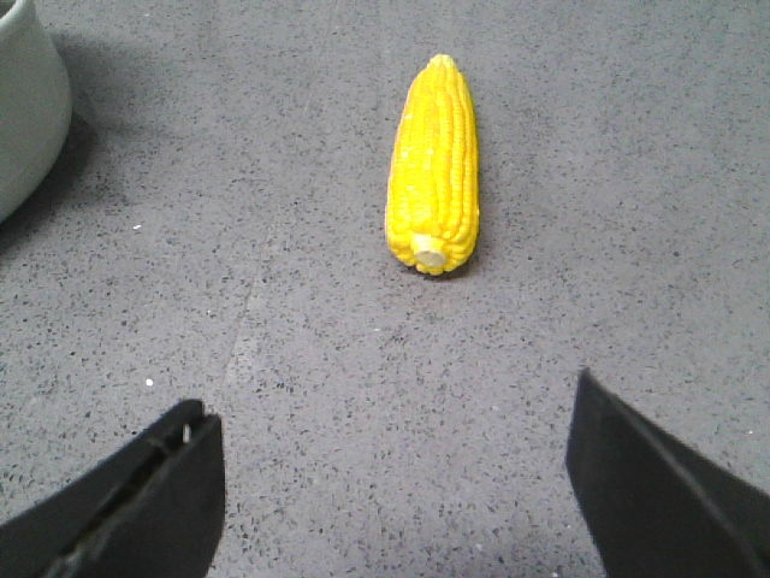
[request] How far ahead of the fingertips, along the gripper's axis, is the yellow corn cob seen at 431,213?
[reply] 19.7 cm.
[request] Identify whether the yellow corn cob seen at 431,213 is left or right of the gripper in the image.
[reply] Right.
